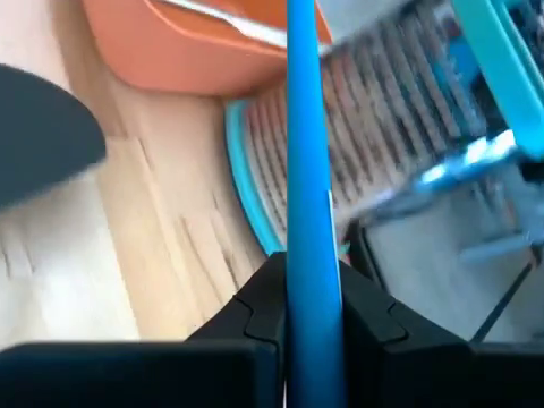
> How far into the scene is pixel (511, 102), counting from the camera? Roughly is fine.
I'd estimate 18 cm.
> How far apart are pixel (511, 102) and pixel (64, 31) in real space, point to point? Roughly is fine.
Somewhere around 28 cm.
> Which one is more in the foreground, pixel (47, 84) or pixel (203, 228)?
Pixel (47, 84) is nearer.
